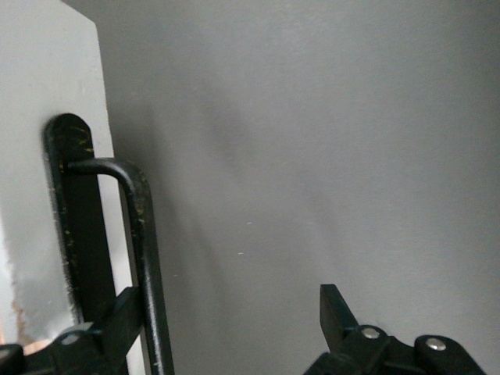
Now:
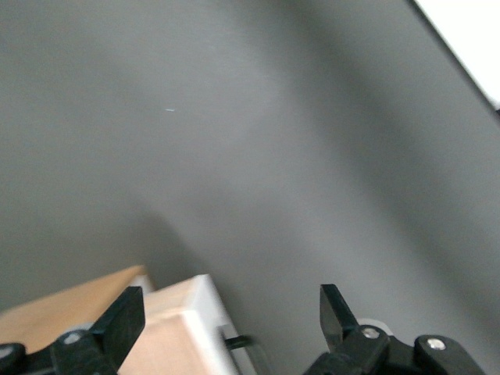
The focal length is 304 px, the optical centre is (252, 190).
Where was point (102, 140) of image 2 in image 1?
out of view
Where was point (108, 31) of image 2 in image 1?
out of view
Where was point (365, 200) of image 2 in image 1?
[464, 66]
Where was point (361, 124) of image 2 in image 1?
out of view
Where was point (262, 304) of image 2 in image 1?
[229, 203]
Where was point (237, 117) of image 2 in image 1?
out of view
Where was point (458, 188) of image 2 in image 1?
out of view
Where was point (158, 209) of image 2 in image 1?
out of view
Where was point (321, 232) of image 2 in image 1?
[368, 103]
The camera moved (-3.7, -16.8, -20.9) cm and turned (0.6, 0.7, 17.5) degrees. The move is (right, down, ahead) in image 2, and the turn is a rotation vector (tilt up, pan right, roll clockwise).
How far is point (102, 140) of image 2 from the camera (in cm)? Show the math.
Same point in image 1: out of view, so can't triangulate
Depth by eye ~ 46.6 cm
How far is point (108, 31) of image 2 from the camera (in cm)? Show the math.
Same point in image 1: out of view, so can't triangulate
Depth by eye ~ 43.8 cm
